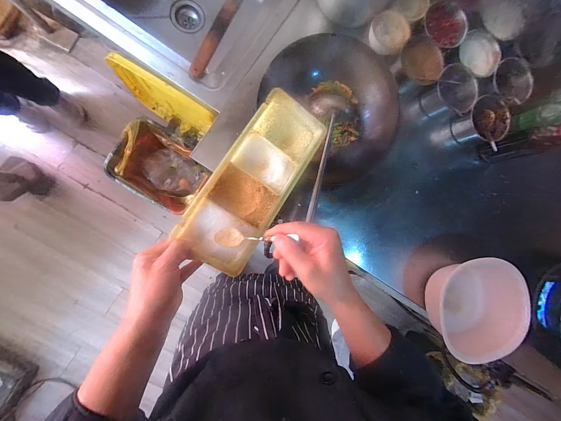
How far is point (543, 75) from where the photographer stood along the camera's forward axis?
0.66 metres

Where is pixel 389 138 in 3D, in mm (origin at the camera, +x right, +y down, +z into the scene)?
(287, -189, 626)

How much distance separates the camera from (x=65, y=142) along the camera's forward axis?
1.27 metres

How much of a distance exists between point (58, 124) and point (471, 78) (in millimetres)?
1797

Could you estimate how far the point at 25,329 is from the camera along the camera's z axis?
4.021ft

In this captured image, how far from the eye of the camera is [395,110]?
60.2cm

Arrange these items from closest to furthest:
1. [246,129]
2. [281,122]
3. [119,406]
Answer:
[119,406] < [246,129] < [281,122]

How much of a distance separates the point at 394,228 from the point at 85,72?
1767 mm

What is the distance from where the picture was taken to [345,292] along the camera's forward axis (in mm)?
319

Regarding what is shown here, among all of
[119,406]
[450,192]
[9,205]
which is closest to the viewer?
[119,406]

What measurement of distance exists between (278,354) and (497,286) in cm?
70.5

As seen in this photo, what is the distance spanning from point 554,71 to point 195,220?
1.00 metres

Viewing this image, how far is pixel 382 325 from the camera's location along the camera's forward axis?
0.34 m

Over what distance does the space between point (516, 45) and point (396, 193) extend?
52.0cm

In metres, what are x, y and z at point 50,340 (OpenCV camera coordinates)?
(-1.205, 0.682, 1.243)

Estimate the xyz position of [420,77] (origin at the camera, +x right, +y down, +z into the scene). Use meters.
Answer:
(0.389, -0.370, 0.659)

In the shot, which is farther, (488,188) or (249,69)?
(488,188)

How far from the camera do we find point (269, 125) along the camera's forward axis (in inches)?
17.27

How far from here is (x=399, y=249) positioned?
70.4 cm

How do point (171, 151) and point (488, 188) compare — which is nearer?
point (488, 188)

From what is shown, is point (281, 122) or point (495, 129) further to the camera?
point (495, 129)

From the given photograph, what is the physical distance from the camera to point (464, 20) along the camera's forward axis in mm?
633

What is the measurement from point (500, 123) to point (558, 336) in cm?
67.2
